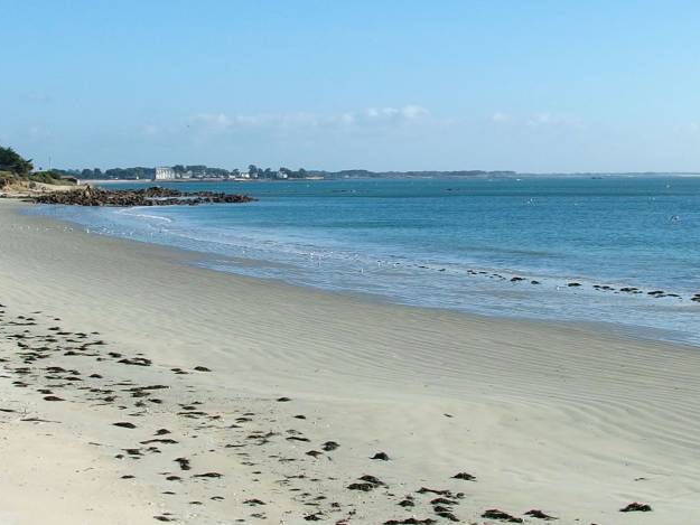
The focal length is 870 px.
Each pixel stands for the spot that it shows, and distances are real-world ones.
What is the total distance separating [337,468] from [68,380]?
14.0ft

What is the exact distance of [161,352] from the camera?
12206 mm

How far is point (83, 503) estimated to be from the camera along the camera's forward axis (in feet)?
19.5

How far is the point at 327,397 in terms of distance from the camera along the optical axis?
966 cm

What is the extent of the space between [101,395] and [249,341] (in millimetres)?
4074

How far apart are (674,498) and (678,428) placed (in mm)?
2267

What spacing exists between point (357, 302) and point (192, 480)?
12.1m

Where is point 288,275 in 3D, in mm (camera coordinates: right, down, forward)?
(-1722, 376, 24358)

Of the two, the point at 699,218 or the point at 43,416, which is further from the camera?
the point at 699,218

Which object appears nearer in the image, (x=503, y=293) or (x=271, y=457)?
(x=271, y=457)

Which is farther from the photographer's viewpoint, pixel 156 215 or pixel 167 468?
pixel 156 215

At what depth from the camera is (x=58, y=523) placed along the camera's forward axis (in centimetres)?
551

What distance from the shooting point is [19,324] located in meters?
14.0

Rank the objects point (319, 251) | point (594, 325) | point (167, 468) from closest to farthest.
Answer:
point (167, 468)
point (594, 325)
point (319, 251)

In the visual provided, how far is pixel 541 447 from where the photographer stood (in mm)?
8059

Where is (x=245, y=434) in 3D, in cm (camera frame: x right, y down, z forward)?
(-96, 160, 807)

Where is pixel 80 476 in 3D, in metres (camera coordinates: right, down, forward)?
(-2.03, 1.61, 6.54)

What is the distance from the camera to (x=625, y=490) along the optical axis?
6840mm

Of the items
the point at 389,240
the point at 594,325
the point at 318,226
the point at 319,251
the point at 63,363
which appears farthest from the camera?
the point at 318,226

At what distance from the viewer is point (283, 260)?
98.6 ft

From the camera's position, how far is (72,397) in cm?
919

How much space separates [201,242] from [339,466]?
32.0 metres

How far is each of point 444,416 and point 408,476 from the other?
1896 millimetres
